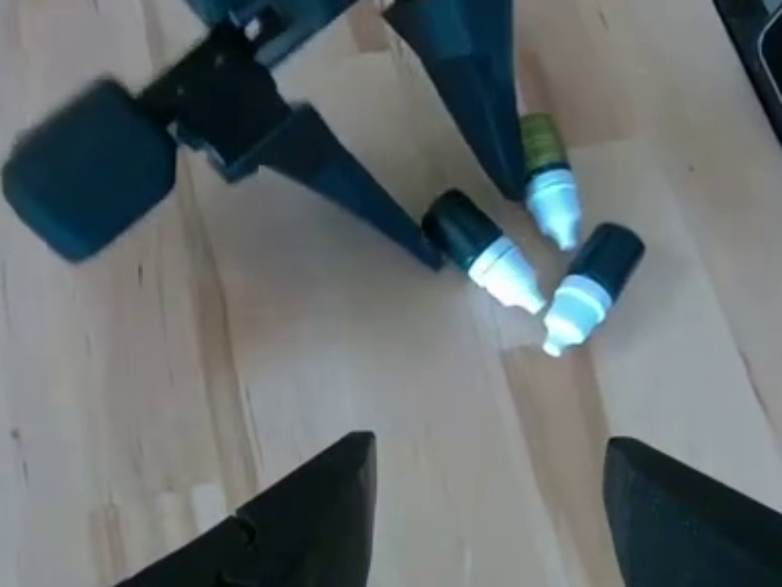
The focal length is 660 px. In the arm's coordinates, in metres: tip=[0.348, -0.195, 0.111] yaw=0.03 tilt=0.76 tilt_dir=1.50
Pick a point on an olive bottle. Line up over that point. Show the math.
Olive bottle: at (544, 145)
Going straight down, the gripper lands at: (448, 546)
Gap right in the image: about 0.032 m
Gap up in the image: about 0.131 m
Image right, in the arm's axes = (cos(yaw), sin(yaw)) = (cos(0.03), sin(0.03)) = (1.000, 0.030)
Image up, in the arm's axes = (-sin(yaw), cos(yaw)) = (-0.030, 1.000)
Move = gap right * image right + gap up * image up = 0.032 * (1.000, 0.030) + 0.131 * (-0.030, 1.000) = (0.028, 0.132) m
Goal = tip + move = (0.348, -0.195) + (0.028, 0.132) = (0.376, -0.063) m
Length of the move = sqrt(0.028^2 + 0.132^2) = 0.135 m
Lined up to begin with (within 0.02 m)? 0.135 >= 0.02, so no
